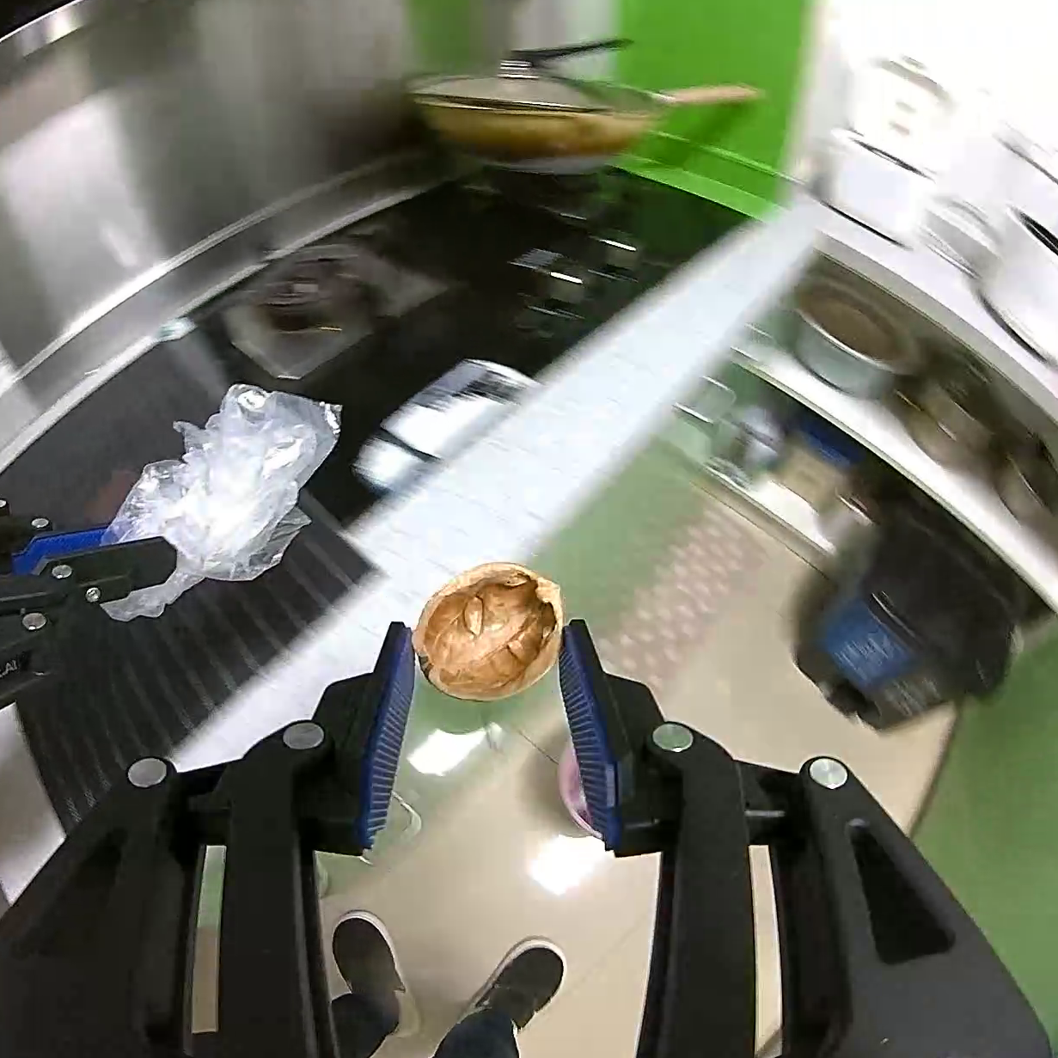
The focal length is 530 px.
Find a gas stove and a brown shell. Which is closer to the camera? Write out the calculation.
Gas stove: at (494, 266), depth ≈ 53.1 cm
Brown shell: at (485, 639), depth ≈ 12.0 cm
Compare the depths: 12.0 < 53.1
Closer: brown shell
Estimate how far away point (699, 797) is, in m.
0.062
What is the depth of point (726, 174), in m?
0.699
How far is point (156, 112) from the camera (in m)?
0.378
